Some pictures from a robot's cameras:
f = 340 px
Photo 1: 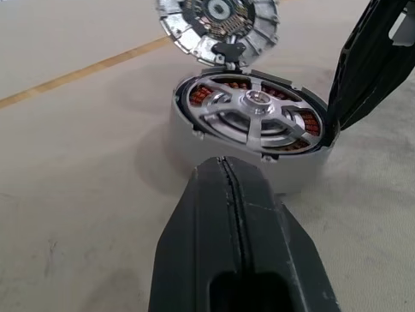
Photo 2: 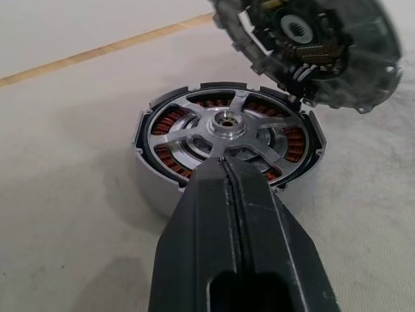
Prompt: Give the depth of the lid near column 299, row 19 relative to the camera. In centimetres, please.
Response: 13.7 cm

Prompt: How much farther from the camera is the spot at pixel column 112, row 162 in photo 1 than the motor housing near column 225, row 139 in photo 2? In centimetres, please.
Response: 3.8 cm

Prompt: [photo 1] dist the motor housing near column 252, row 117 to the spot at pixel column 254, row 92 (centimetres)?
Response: 2.3 cm

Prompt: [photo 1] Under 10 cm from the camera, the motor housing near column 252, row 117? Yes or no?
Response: no

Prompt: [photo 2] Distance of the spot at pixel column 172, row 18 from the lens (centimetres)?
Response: 35.4 cm

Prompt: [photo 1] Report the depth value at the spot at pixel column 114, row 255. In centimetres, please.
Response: 14.7 cm

